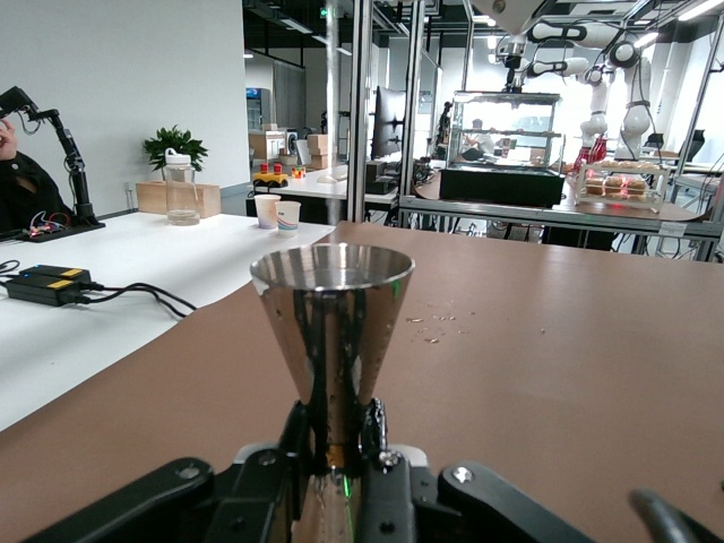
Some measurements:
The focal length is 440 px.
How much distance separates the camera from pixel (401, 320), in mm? 684
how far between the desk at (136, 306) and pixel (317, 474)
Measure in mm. 674
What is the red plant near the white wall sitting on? The plant is green, not red, and it appears to be on or just behind a light wooden block.
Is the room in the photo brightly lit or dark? The room is brightly lit, with strong light coming from the background.
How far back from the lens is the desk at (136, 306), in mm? 717
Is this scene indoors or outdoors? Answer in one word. Indoors
